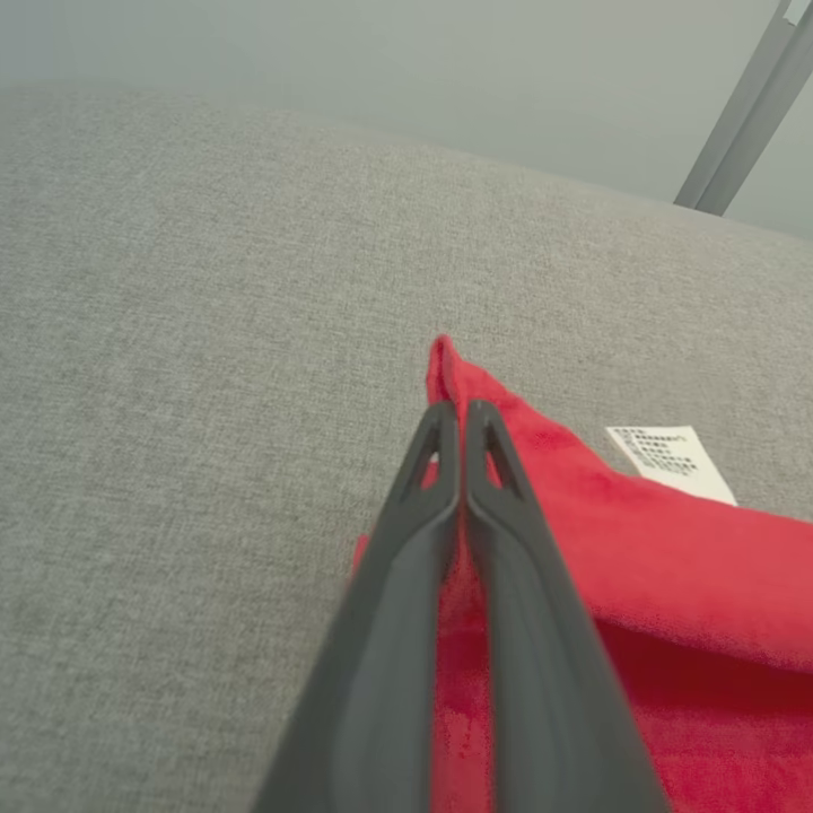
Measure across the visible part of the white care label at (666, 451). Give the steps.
True size ≈ 4.2 cm
Opposite edges: (605, 429), (718, 470)
Size in the image = sqrt((718 - 605)^2 + (470 - 429)^2) = 120 px
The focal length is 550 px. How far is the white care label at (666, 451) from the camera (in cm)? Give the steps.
Distance from the camera = focal length * true size / size in the image = 550 * 4.2 / 120 = 19.2 cm
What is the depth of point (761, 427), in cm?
21.5
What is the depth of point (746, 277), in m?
0.308
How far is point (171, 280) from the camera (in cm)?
20.2
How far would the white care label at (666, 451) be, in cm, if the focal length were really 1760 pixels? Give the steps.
Distance from the camera = focal length * true size / size in the image = 1760 * 4.2 / 120 = 61.6 cm
